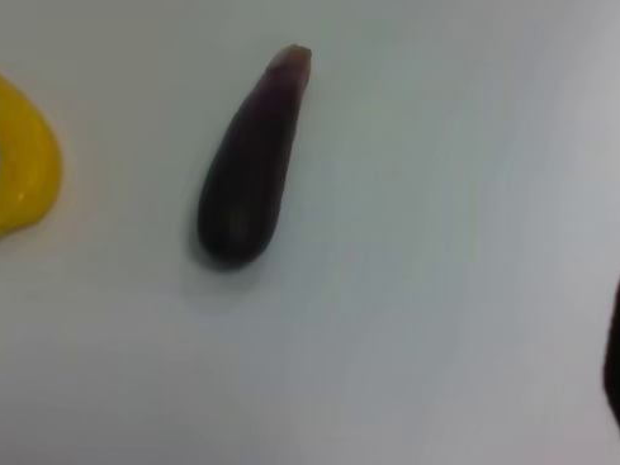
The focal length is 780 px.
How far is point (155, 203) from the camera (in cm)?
44.8
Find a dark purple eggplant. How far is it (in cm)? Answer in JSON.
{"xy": [250, 167], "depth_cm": 41.4}
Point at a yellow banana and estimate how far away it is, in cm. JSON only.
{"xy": [10, 136], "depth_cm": 44.8}
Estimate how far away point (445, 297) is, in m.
0.406
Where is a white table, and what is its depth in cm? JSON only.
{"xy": [459, 109], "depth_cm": 47.6}
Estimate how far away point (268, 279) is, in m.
0.417
